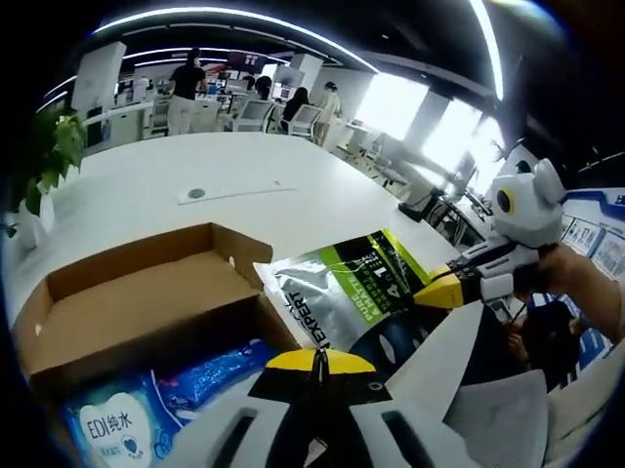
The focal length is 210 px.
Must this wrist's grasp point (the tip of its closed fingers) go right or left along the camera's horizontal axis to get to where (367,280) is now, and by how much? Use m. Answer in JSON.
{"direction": "right", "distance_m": 0.041}

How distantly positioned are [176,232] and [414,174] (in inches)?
87.04

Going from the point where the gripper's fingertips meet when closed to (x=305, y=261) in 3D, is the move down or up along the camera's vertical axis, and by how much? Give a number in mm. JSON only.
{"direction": "up", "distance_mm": 45}

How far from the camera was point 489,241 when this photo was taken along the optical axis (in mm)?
174

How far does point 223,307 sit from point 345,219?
38.8 centimetres

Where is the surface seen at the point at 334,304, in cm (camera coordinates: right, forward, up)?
(0.9, 14.5, -3.6)

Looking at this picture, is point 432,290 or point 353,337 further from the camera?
point 432,290

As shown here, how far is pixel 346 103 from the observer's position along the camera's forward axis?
405.1cm

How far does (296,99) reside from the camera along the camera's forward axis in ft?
7.524

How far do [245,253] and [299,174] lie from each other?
482 millimetres

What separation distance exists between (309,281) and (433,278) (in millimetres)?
122

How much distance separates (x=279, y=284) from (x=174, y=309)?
89 mm

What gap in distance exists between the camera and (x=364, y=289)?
16.5cm

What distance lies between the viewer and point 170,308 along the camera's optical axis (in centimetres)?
12.5

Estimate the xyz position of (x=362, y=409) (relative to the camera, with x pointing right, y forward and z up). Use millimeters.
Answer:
(13, 52, -50)

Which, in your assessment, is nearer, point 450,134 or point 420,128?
point 450,134

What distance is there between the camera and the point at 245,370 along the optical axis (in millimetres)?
152

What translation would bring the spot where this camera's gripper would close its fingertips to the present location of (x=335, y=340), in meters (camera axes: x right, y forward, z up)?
(0.012, 0.009, -0.009)

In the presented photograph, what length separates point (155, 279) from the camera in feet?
0.569

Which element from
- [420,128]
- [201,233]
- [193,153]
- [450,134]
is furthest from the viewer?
[420,128]

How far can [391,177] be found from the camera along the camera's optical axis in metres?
2.481

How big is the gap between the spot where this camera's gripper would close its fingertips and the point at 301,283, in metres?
0.040

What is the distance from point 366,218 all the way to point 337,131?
3.677 m

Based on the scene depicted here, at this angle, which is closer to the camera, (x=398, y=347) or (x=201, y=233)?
(x=398, y=347)

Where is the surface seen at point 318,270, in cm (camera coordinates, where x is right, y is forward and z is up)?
(-0.3, 15.9, -1.2)

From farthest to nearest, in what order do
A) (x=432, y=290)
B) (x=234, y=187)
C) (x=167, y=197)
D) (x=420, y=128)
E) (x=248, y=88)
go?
(x=420, y=128)
(x=248, y=88)
(x=234, y=187)
(x=167, y=197)
(x=432, y=290)

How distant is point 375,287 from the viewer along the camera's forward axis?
6.70 inches
